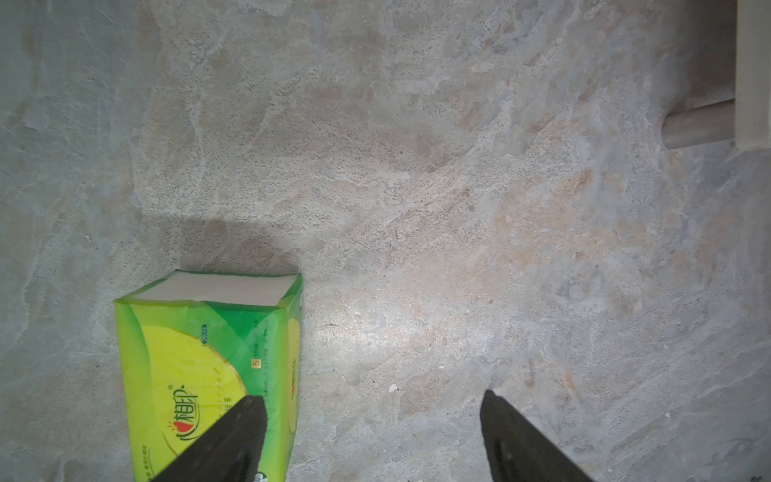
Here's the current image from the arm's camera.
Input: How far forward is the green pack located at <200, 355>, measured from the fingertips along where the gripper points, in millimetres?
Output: Around 52 mm.
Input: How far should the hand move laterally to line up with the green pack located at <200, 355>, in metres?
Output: 0.101 m to the left.
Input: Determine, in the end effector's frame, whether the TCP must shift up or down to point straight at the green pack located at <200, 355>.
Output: Down.
